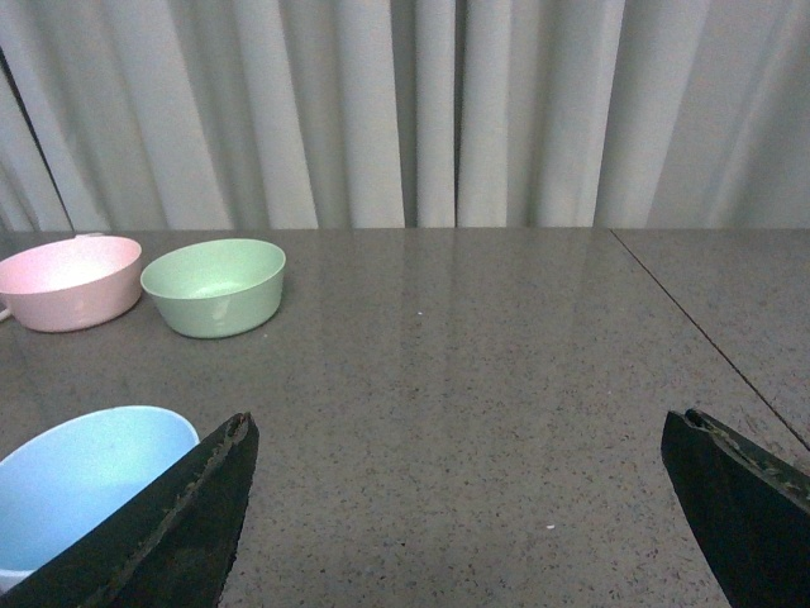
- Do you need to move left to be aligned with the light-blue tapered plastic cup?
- Yes
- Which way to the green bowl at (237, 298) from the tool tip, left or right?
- Left
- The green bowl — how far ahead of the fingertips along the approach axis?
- 261mm
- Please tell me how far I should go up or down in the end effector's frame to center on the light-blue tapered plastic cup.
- Down 100mm
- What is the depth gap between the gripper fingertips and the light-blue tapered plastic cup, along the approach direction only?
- 71mm
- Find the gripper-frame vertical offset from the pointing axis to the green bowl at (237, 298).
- Down 115mm
